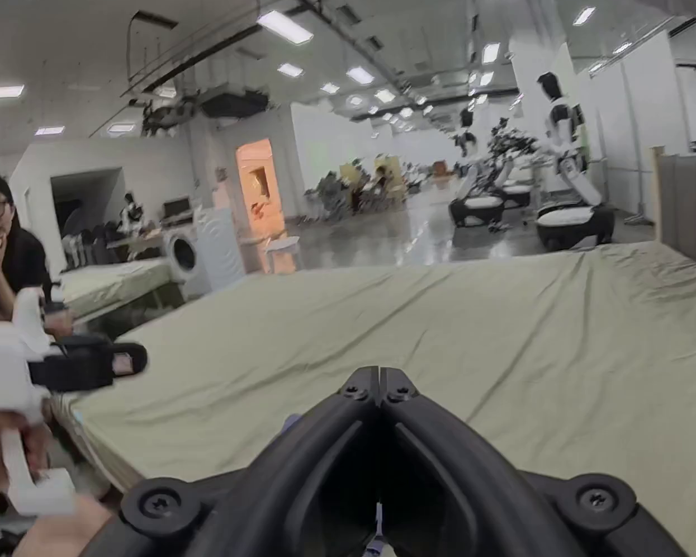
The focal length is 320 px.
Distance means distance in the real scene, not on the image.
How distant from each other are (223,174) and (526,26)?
828.1 centimetres

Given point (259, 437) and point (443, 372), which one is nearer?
point (259, 437)

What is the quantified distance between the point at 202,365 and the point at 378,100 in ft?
29.489

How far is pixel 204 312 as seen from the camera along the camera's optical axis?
1.199 m

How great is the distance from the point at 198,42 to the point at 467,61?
7373mm

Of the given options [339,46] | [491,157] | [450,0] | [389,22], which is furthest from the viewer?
[339,46]

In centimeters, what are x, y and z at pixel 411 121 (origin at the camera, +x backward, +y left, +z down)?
(-793.6, -173.0, -433.4)

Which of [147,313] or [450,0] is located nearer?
[147,313]

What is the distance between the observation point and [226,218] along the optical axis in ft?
10.597

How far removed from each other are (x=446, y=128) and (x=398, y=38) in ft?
10.035

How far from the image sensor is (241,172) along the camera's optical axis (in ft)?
26.845

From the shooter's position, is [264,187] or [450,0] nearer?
[450,0]

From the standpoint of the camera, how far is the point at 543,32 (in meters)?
4.063

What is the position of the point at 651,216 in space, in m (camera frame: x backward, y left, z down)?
(-2.217, -3.112, -0.526)

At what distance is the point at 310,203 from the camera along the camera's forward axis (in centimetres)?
797.6

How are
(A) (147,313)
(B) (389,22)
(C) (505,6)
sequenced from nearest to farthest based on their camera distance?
(A) (147,313), (C) (505,6), (B) (389,22)

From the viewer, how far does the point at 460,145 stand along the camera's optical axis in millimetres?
3700

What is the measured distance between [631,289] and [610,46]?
9926mm

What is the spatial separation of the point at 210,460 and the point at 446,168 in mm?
8566

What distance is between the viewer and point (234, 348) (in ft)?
2.787

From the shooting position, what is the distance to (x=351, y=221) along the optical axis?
6928 mm

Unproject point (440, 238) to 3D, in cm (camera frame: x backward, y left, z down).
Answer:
(-388.9, -116.7, -49.5)

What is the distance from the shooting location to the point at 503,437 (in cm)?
38.7
